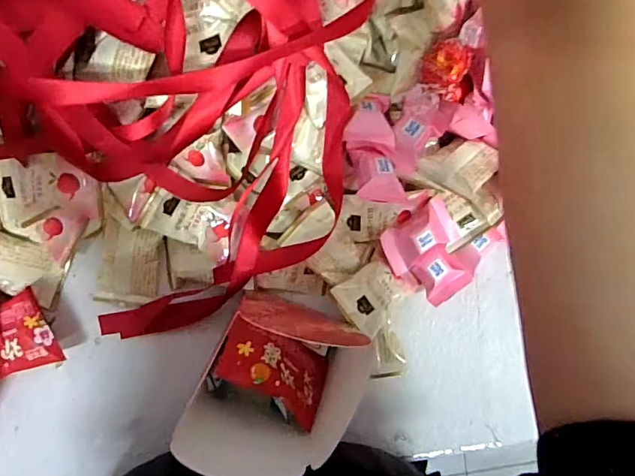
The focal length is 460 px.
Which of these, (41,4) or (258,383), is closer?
(41,4)

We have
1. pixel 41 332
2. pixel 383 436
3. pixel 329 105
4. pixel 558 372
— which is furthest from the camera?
pixel 383 436

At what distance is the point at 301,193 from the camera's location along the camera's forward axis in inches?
12.09

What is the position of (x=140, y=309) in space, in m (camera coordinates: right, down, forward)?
(-0.124, 0.050, 0.325)

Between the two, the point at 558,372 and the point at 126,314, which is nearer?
the point at 558,372

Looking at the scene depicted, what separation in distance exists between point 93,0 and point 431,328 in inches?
11.86

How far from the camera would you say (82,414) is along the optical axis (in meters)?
0.34

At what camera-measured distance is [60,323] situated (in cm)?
32.6

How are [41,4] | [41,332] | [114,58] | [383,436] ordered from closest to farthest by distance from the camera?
[41,4] → [114,58] → [41,332] → [383,436]

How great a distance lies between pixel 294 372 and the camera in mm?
307

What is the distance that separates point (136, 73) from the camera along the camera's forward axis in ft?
0.80

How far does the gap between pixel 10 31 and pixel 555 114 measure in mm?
242

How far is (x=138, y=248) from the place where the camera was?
31.4cm

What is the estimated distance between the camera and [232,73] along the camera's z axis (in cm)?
24.1

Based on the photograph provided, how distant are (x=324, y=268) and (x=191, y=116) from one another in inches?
5.29

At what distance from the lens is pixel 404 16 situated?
0.989ft

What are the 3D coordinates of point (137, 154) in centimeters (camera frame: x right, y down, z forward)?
(-9.7, -4.5, 25.1)

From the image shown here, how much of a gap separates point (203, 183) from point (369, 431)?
221mm

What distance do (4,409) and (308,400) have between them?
0.21 metres

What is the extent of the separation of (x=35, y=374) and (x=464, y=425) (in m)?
0.32

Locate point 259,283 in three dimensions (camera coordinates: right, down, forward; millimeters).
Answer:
(-41, 32, 329)

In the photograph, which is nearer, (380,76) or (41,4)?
(41,4)

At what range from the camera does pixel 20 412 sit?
1.072ft
